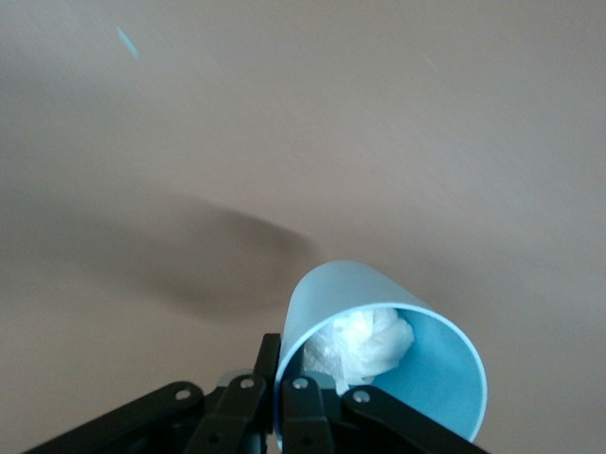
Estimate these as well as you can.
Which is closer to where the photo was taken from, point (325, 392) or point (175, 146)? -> Point (325, 392) is the nearer one.
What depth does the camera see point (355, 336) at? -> Its depth is about 169 mm.
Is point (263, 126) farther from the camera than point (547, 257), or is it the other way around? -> Point (547, 257), I'd say.
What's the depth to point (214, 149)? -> It's about 226 mm away.
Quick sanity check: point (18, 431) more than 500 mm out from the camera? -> no
